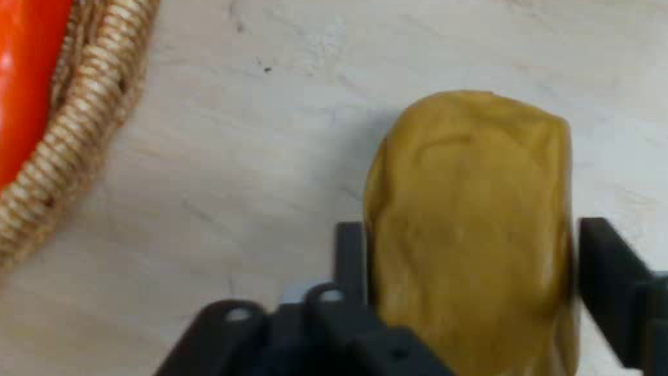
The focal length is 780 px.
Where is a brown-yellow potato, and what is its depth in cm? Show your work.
Position in the image: (473, 222)
Edges: (367, 239), (572, 232)
Span in pixels = sqrt((572 - 367)^2 + (239 - 232)^2) = 205 px
Physical span ≈ 4.8 cm
Distance = focal length * physical span / span in pixels = 780 * 4.8 / 205 = 18.3 cm
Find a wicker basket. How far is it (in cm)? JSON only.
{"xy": [100, 68], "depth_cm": 18.7}
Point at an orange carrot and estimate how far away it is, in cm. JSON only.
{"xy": [8, 14], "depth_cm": 22.2}
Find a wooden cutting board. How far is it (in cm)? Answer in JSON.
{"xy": [320, 53], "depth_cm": 26.0}
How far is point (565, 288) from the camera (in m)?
0.179
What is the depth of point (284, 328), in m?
0.142
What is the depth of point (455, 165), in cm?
19.0
